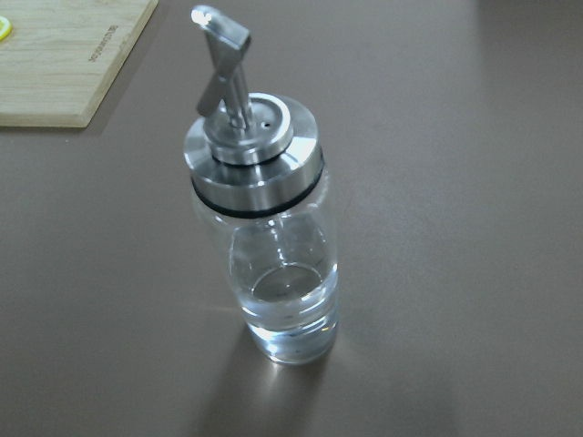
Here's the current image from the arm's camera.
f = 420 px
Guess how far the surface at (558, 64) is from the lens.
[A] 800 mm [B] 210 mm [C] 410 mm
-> C
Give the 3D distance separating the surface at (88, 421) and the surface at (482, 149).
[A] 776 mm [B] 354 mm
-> B
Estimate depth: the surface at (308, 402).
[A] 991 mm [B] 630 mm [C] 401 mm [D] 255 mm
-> D
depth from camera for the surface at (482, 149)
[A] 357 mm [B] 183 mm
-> A
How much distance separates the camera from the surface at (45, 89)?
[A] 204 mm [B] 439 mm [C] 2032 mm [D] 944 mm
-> B
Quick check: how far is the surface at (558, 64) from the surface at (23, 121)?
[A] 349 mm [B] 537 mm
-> B
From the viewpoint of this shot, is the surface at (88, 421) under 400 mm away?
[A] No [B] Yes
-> B
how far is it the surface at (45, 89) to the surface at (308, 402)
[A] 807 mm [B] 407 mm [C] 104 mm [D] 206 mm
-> B
